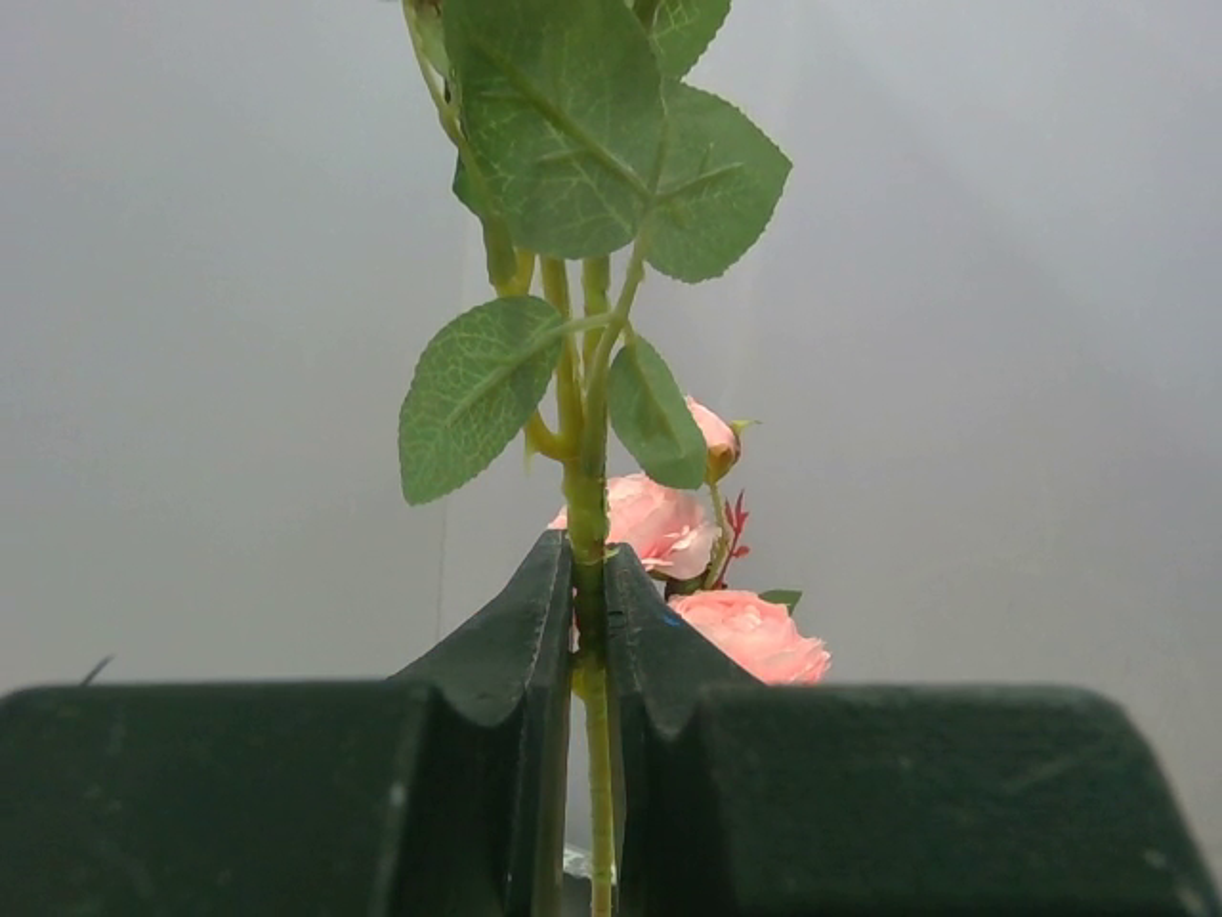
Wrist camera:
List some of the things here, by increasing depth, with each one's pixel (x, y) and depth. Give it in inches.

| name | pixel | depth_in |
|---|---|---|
| pink artificial flower | [669, 532] | 10.7 |
| pink artificial flower | [722, 442] | 11.1 |

